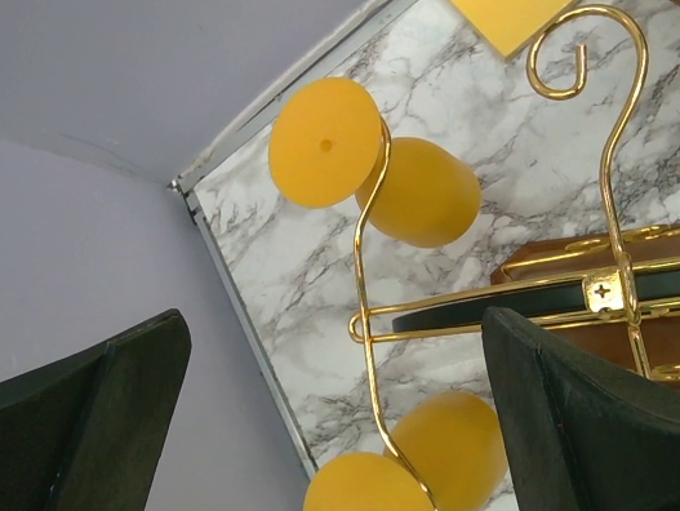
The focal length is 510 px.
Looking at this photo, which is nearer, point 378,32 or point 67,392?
point 67,392

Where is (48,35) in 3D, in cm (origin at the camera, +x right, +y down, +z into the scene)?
(-25.9, -19.5, 45.6)

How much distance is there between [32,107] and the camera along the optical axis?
50.9 cm

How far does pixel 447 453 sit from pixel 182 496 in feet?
0.838

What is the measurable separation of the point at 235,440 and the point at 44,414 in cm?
47.9

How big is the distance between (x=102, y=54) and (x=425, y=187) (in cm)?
35.9

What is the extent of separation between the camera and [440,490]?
284 millimetres

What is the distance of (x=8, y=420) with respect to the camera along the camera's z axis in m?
0.075

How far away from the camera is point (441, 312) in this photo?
0.774ft

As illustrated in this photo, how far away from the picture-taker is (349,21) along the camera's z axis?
1.943ft

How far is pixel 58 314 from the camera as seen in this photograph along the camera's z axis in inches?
17.59

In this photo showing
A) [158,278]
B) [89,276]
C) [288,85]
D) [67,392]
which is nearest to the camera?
[67,392]

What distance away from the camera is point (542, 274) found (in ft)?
1.483

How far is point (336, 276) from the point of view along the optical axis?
55.9cm

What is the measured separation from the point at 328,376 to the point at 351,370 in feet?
0.093

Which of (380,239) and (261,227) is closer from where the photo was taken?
(380,239)

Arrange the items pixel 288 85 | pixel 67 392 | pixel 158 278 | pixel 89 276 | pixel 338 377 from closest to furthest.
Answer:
pixel 67 392
pixel 89 276
pixel 338 377
pixel 158 278
pixel 288 85

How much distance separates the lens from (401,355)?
0.515 m

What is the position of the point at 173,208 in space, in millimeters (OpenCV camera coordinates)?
(-225, -64, 693)

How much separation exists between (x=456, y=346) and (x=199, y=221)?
37.6cm

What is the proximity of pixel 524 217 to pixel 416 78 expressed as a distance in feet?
0.636

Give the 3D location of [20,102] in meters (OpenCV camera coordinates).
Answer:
(-0.310, -0.148, 0.499)

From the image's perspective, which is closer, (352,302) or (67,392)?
(67,392)
